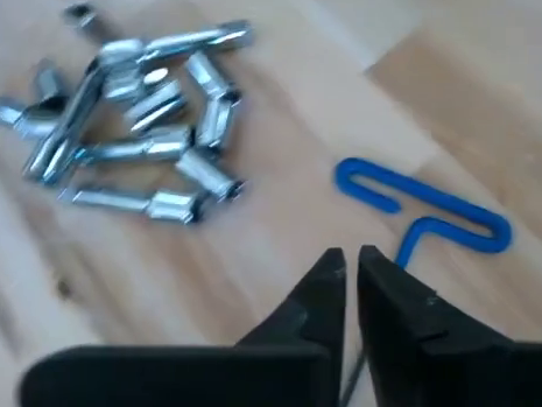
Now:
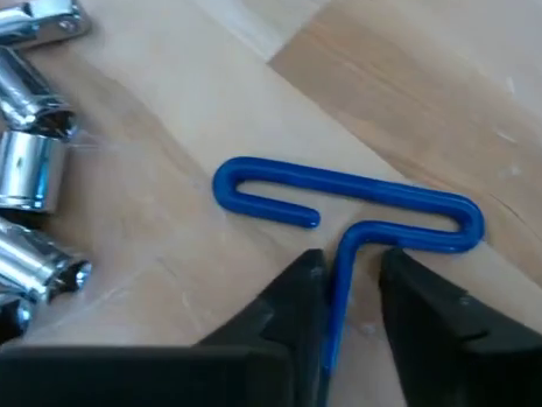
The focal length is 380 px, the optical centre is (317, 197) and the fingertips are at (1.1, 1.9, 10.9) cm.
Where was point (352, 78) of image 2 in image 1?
[422, 89]
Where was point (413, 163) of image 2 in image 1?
[458, 146]
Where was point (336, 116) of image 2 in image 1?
[410, 111]
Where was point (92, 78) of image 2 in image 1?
[252, 71]
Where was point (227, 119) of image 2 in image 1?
[339, 109]
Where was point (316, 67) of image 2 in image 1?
[397, 78]
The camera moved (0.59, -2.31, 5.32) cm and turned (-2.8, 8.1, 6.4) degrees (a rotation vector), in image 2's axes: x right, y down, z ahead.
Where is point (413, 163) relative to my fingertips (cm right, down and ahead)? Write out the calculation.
Same point in image 1: (458, 146)
Lens distortion: small
With the camera's turn undone = (458, 146) rotated by (2.8, -8.1, -6.4) degrees = (393, 117)
Shift in y = 117 - 163 = -46 px
Pixels from centre = 117 - 197 = -80 px
Depth = (focal length * move down - pixels from centre * move ahead) / shift = (380 * (-2.31) - (-80) * 5.32) / (-46) = (-877.8 - (-425.6)) / (-46) = -452.2 / (-46) = 9.8 cm
Right of the camera = (x - centre x) * depth / focal length = (413 - 317) * 9.8 / 380 = 2.5 cm
Down from the camera = (y - centre y) * depth / focal length = (163 - 197) * 9.8 / 380 = -0.9 cm
Offset = (right, down, depth) - fingertips = (2.5, -0.9, 9.8) - (1.1, 1.9, 10.9) = (1.4, -2.8, -1.1) cm
Would closing now pinch that exact spot? no
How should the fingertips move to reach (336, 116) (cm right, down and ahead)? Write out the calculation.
Same point in image 1: (410, 111)
Lens distortion: small
With the camera's turn undone = (410, 111) rotated by (2.8, -8.1, -6.4) degrees = (345, 87)
Shift in y = 87 - 116 = -29 px
Pixels from centre = 87 - 197 = -110 px
Depth = (focal length * move down - pixels from centre * move ahead) / shift = (380 * (-2.31) - (-110) * 5.32) / (-29) = (-877.8 - (-585.2)) / (-29) = -292.6 / (-29) = 10.1 cm
Right of the camera = (x - centre x) * depth / focal length = (336 - 317) * 10.1 / 380 = 0.5 cm
Down from the camera = (y - centre y) * depth / focal length = (116 - 197) * 10.1 / 380 = -2.2 cm
Offset = (right, down, depth) - fingertips = (0.5, -2.2, 10.1) - (1.1, 1.9, 10.9) = (-0.6, -4.1, -0.8) cm
Would closing now pinch that exact spot? no
